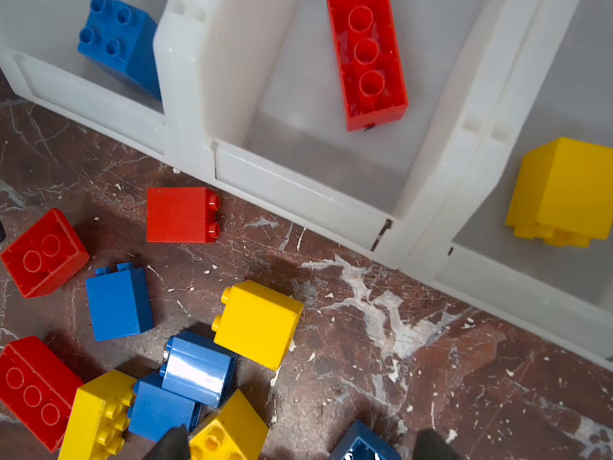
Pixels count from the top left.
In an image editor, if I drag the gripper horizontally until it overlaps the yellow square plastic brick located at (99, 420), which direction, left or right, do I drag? left
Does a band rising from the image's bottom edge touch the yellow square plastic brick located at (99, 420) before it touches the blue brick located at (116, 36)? yes
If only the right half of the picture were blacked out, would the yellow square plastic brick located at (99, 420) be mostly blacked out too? no
